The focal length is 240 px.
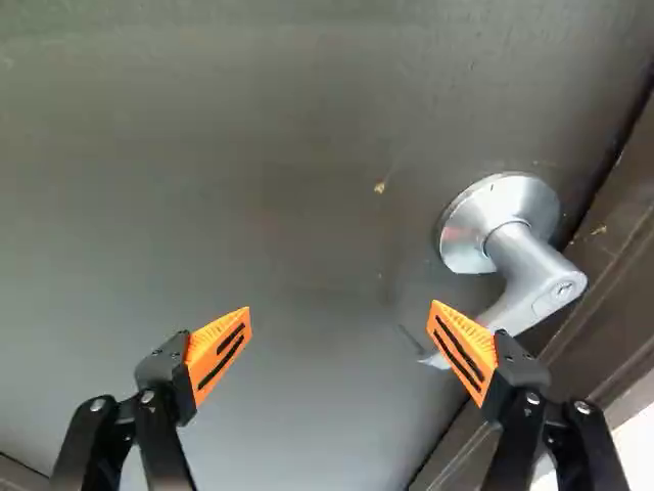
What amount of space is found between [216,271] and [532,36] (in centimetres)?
25.0

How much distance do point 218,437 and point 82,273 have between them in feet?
1.051

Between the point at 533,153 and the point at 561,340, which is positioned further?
the point at 561,340

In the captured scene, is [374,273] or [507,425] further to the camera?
[374,273]

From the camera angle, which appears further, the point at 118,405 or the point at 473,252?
the point at 473,252

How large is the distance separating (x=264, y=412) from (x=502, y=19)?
1.442 feet

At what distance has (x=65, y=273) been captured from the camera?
199mm

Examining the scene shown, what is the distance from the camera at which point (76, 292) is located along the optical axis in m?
0.210

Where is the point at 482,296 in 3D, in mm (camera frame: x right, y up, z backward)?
(134, -37, -223)

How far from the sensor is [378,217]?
0.177 meters

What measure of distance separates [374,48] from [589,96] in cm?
12.9

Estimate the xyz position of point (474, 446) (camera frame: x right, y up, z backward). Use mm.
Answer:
(184, -253, -320)

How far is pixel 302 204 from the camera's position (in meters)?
0.170

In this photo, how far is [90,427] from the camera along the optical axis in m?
0.090

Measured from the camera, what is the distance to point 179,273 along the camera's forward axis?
0.201 metres

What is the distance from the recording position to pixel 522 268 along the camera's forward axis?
0.459 feet

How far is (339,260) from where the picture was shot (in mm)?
198

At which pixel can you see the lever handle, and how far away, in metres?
(525, 281), 0.133 metres
